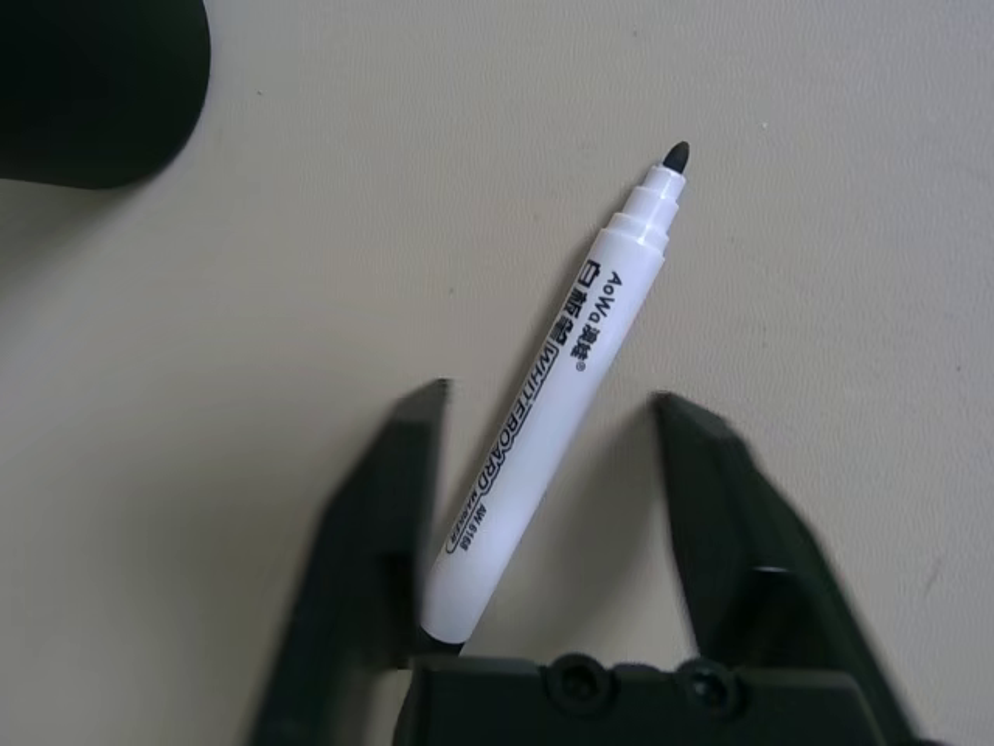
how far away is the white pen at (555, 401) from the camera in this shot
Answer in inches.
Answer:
roughly 5.0 in
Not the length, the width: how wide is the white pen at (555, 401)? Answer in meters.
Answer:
roughly 0.014 m
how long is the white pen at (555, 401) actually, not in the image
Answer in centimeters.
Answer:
roughly 11.9 cm
